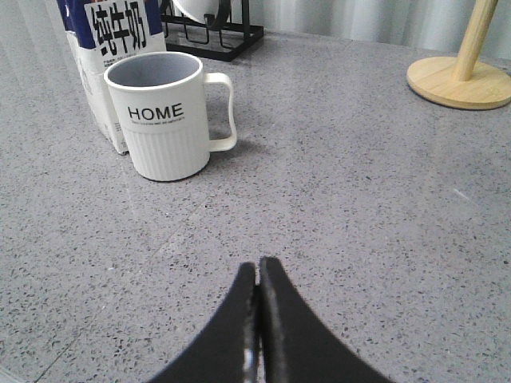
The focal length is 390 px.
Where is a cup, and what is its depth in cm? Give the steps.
Location: (171, 140)
Edge pixels: (158, 52), (198, 171)
Size in pixels = √((198 − 158)² + (171 − 52)²) = 126 px
Actual size ≈ 11.3 cm
Distance from the camera = focal length × actual size / size in pixels = 390 × 11.3 / 126 = 35.0 cm
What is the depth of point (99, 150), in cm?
40.9
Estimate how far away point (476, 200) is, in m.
0.35
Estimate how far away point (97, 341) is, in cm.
24.5
